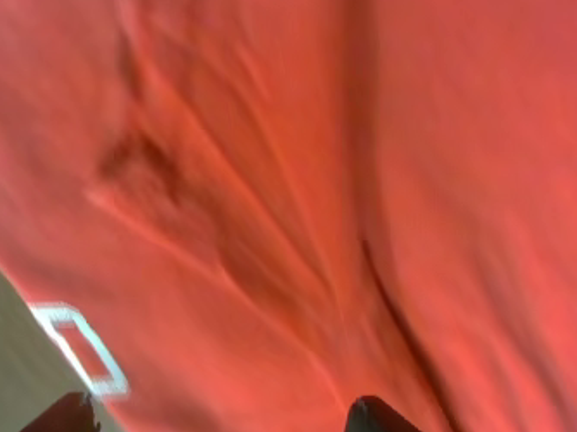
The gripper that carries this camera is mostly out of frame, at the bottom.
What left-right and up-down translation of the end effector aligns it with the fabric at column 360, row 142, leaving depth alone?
5.0 cm right / 1.2 cm up
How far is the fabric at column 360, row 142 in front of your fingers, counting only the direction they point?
12.3 cm
